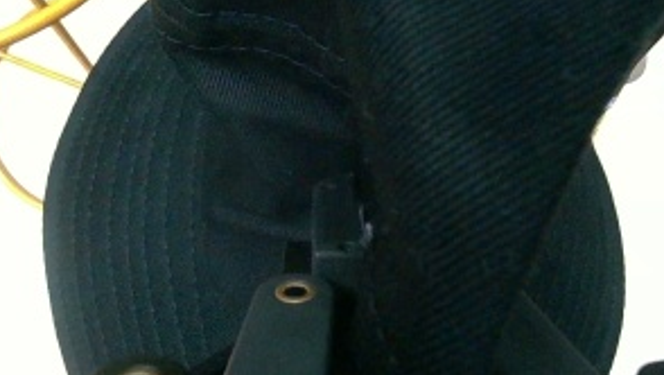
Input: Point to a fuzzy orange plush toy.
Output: Fuzzy orange plush toy not found.
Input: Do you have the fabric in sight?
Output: Yes.
